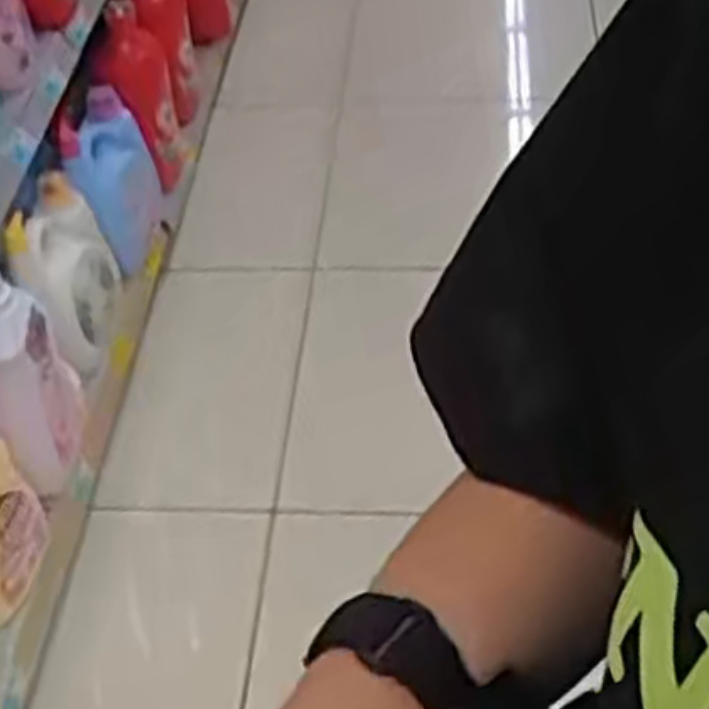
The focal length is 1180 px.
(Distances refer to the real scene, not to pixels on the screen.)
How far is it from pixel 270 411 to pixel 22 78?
2.300 feet

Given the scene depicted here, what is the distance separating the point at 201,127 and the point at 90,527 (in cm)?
72.6

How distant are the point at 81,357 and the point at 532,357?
1316 millimetres

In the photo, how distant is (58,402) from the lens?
1568 mm

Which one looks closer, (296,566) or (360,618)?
(360,618)

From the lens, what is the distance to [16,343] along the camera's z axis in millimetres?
1476

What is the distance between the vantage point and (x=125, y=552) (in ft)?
6.06

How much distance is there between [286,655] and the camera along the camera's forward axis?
156.4 cm

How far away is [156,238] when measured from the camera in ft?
6.12

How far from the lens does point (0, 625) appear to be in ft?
4.74

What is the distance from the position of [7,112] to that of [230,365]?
59.3 centimetres

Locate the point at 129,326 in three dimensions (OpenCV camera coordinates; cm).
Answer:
(-33.5, -4.1, 174.7)

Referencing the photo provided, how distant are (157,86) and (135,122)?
0.07 m

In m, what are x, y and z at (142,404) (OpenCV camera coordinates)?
(-0.320, 0.075, 1.773)

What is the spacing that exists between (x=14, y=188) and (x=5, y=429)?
315 mm

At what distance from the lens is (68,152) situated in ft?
5.34

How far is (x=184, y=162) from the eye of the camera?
1952 millimetres

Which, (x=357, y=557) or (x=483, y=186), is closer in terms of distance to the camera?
(x=357, y=557)

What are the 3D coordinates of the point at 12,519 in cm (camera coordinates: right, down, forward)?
(-42.0, 20.2, 144.5)

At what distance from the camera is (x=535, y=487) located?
0.41 metres

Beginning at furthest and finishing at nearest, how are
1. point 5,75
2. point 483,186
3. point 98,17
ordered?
point 483,186 → point 98,17 → point 5,75

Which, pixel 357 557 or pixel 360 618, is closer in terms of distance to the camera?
pixel 360 618

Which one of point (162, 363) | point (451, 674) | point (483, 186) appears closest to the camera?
point (451, 674)
